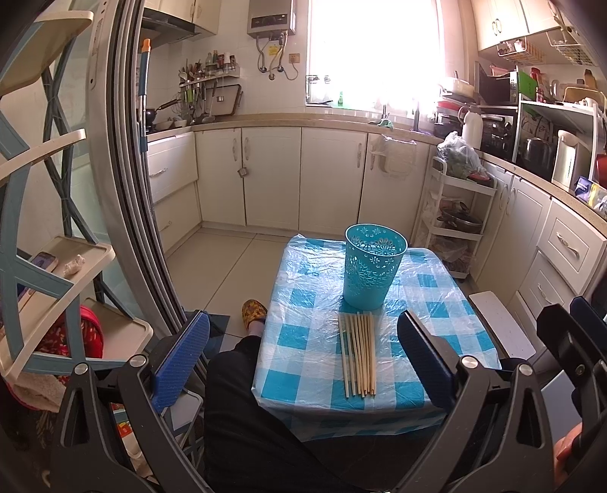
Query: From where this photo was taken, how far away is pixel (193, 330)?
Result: 3.7 in
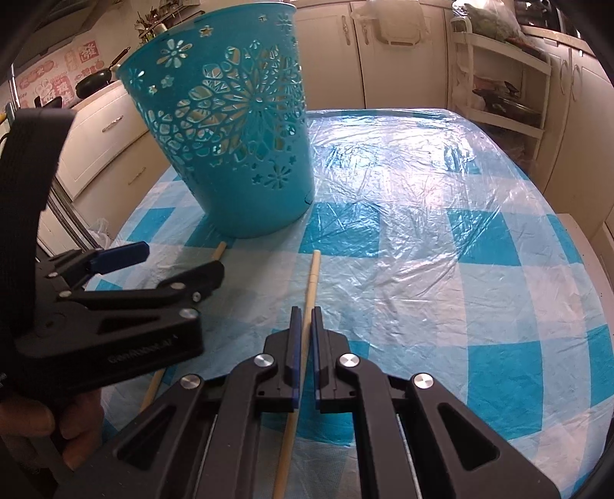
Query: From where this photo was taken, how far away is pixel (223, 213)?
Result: 6.5 in
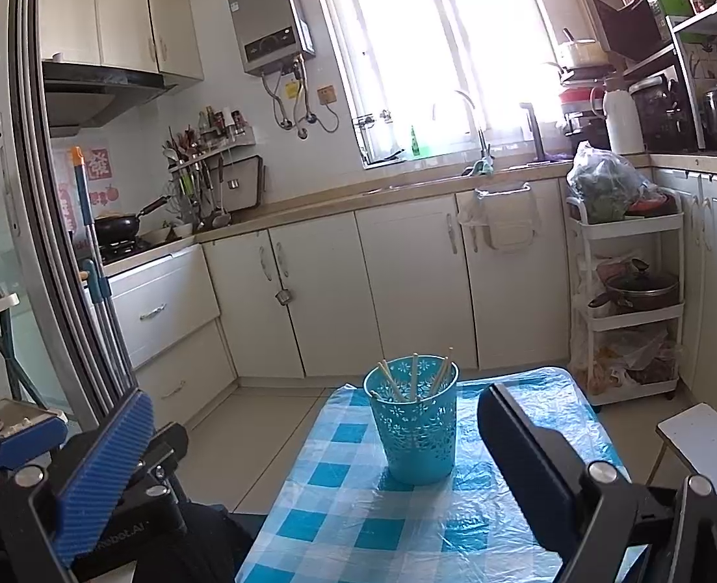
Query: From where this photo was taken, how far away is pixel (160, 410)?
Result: 52.9 in
